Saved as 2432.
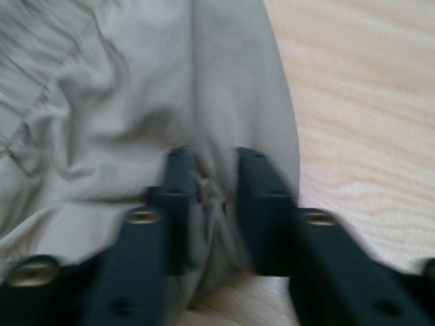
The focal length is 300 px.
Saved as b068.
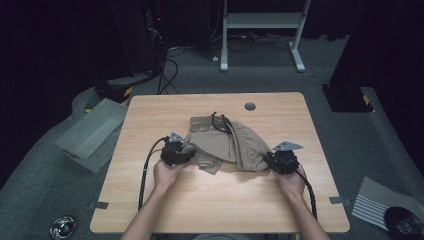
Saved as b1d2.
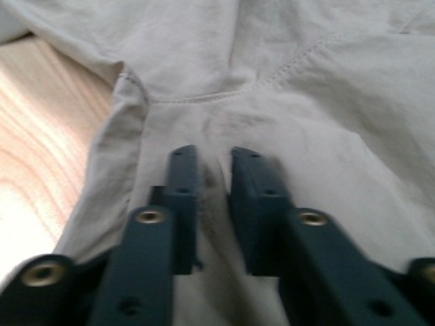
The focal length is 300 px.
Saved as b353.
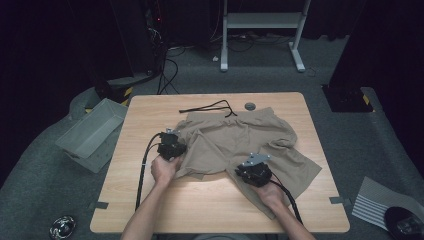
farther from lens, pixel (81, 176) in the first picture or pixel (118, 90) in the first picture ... pixel (118, 90) in the first picture
